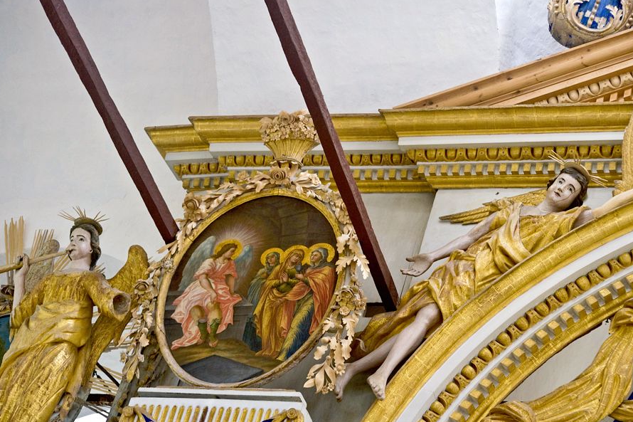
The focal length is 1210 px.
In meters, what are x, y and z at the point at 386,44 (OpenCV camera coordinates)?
(0.43, -1.02, 7.41)

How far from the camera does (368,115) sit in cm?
596

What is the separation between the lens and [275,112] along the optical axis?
7275 millimetres

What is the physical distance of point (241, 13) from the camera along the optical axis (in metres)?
7.56

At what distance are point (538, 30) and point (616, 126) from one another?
1951mm

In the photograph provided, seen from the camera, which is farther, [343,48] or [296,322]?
[343,48]

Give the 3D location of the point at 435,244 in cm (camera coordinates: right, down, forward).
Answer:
(54, 15, 551)

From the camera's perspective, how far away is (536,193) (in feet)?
17.9

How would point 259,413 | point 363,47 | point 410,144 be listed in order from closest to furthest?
point 259,413 → point 410,144 → point 363,47

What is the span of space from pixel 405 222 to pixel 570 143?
34.5 inches

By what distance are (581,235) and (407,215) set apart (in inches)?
48.8

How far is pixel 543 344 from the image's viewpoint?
187 inches

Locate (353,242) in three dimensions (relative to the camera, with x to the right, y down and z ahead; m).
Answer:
(0.15, 0.13, 4.94)

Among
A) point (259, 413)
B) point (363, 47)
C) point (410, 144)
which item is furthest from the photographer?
point (363, 47)

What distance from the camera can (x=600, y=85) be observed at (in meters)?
5.87

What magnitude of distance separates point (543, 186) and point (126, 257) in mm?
2881

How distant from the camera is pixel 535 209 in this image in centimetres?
513

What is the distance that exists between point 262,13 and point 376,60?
0.78 meters

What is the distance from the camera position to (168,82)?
7.74 m

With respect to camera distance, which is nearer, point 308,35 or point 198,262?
point 198,262

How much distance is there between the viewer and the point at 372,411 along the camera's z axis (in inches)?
182

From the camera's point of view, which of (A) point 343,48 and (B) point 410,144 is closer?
(B) point 410,144

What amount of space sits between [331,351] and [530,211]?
110 centimetres
